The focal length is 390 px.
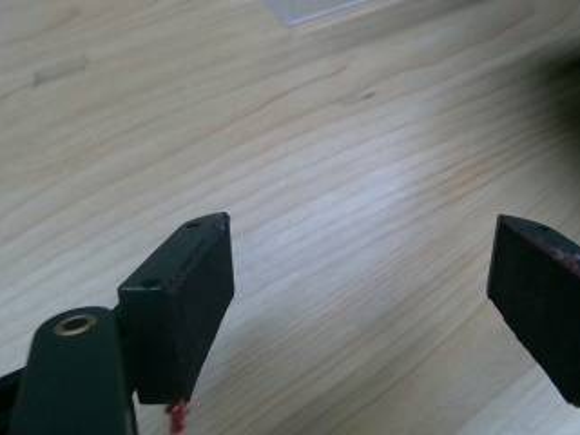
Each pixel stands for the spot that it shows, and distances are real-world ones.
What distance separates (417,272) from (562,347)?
66mm

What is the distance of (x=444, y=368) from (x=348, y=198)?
6.6 centimetres

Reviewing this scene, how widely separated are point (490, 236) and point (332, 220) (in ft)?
0.193

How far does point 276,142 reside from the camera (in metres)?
0.159

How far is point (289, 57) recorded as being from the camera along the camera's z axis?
18.5 cm

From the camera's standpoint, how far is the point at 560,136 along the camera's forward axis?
165mm

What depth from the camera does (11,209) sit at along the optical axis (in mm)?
141

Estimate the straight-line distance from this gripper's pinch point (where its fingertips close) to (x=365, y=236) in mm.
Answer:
27

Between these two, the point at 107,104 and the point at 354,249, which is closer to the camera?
the point at 354,249

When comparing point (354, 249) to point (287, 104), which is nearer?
point (354, 249)

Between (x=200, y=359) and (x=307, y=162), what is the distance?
3.74 inches

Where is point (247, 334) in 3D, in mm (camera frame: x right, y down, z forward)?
(-13, 35, 121)

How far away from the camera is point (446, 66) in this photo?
0.186 meters

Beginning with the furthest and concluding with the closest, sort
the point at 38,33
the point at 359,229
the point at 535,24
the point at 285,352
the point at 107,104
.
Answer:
the point at 535,24 → the point at 38,33 → the point at 107,104 → the point at 359,229 → the point at 285,352

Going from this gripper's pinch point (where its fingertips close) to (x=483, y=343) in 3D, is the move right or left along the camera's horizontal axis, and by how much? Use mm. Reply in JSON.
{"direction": "right", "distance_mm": 41}

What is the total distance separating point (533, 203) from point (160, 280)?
14.3 cm

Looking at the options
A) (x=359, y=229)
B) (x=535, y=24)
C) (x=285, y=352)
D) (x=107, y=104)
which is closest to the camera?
(x=285, y=352)

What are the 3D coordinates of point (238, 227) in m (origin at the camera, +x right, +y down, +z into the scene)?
(-0.018, 0.003, 0.139)

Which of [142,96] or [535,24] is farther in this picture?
[535,24]

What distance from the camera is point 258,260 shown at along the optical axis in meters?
0.133

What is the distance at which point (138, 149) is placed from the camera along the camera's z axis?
15.5 centimetres

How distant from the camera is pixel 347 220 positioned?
0.142 meters

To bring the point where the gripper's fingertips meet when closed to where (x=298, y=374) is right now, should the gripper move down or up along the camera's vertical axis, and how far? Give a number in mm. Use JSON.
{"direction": "down", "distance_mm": 38}

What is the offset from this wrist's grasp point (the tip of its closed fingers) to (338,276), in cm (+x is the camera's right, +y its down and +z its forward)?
(-0.3, 1.2, 1.8)

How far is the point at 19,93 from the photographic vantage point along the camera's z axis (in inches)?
6.60

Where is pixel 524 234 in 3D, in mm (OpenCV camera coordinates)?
(48, 4, 76)

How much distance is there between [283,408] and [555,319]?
2.94 inches
